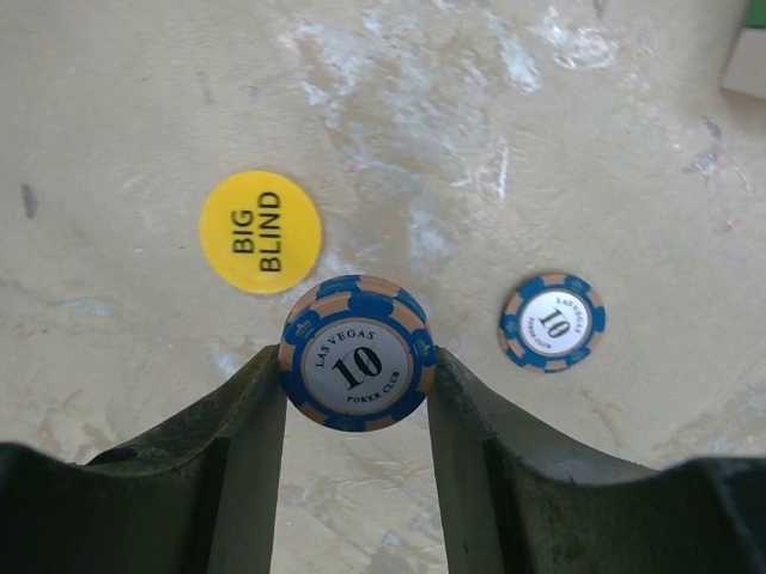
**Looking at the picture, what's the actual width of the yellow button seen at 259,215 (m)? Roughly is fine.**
0.05 metres

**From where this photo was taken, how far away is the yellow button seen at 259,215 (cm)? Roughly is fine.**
21 centimetres

